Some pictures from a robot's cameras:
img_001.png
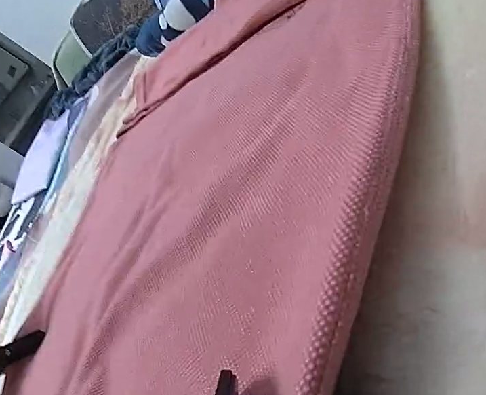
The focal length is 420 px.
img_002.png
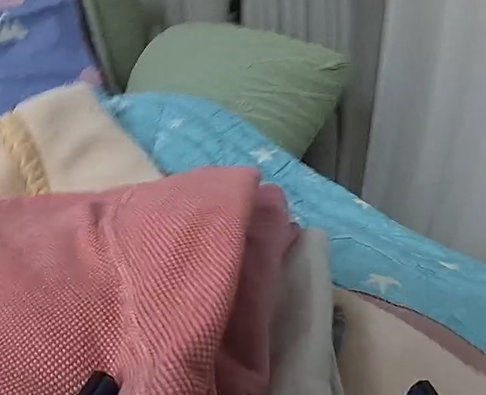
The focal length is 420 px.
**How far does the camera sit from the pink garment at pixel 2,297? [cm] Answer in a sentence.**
The camera sees the pink garment at pixel 2,297 at a depth of 11.9 cm.

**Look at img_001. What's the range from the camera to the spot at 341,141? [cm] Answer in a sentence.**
The spot at 341,141 lies at roughly 14.7 cm from the camera.

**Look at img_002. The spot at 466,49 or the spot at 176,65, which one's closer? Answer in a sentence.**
Of the two, the spot at 176,65 and the spot at 466,49, the one nearest the camera is the spot at 466,49.

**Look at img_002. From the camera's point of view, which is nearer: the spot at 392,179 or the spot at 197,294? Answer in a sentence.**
In the comparison between the spot at 392,179 and the spot at 197,294, the closer to the camera is the spot at 197,294.

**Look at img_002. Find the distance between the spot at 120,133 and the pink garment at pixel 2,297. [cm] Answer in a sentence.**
The 3D distance between the spot at 120,133 and the pink garment at pixel 2,297 comes to 38.3 cm.

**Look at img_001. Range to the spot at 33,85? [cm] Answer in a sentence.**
The estimated depth of the spot at 33,85 from the camera is 375.1 cm.

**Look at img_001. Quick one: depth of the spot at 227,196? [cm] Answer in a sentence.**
From the look of it, the spot at 227,196 is 19.5 cm from the camera.

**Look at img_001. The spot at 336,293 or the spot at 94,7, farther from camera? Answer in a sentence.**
Of the pair the spot at 336,293 and the spot at 94,7, the one farther out is the spot at 94,7.

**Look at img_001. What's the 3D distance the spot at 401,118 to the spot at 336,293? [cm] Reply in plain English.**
Straight-line distance, the spot at 401,118 to the spot at 336,293: 6.7 cm.

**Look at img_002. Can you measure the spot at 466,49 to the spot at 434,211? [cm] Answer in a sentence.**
The distance from the spot at 466,49 to the spot at 434,211 is 30.4 cm.

